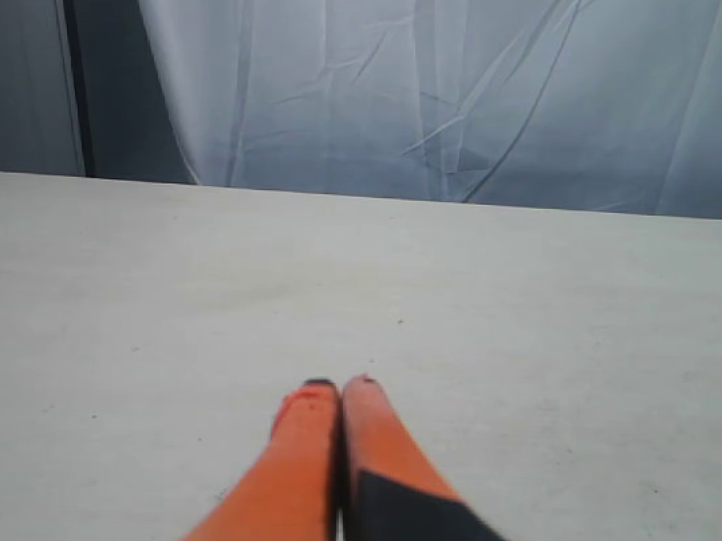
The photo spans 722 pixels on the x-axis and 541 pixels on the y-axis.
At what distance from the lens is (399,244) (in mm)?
624

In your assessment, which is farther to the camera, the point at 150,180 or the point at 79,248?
the point at 150,180

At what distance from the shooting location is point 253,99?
0.749m

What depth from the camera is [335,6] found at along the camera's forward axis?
2.343 ft

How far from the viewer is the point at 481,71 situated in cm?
74.9

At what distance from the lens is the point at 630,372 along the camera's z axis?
18.97 inches

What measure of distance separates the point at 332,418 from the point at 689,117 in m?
0.798

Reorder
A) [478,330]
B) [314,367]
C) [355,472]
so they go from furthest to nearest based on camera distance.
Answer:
[478,330] > [314,367] > [355,472]

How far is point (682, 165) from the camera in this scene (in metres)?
0.802

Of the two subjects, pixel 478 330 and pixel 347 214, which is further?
pixel 347 214

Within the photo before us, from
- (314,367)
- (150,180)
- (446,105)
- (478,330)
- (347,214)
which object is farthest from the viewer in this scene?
(150,180)

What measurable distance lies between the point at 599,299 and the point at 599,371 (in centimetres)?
10.5

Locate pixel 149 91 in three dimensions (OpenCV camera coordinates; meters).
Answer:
(-0.346, -0.293, 1.061)

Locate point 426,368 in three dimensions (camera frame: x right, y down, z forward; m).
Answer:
(0.045, 0.068, 0.462)

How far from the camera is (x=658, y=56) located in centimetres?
74.0

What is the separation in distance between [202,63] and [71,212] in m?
0.228

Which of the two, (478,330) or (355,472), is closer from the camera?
(355,472)

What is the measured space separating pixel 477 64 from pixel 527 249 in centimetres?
23.8

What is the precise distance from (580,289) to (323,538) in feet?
1.793

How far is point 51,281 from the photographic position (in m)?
0.513

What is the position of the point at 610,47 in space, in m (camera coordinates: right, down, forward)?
(0.273, -0.245, 0.735)

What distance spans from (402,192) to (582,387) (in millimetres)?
409

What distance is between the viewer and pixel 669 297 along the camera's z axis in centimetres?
58.2
